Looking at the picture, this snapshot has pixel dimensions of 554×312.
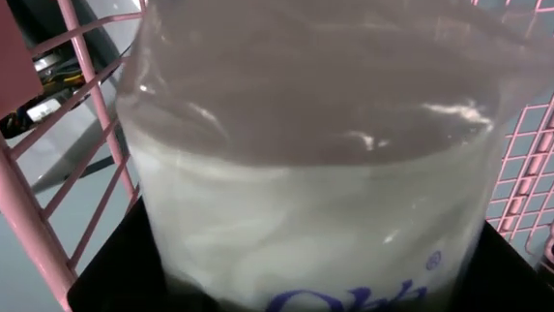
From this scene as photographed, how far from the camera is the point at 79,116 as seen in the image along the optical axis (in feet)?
1.857

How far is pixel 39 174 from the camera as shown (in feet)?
1.975

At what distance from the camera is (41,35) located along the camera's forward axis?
0.504 metres

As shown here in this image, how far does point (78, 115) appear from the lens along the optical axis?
1.861 feet

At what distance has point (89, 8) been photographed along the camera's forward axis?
1.605ft
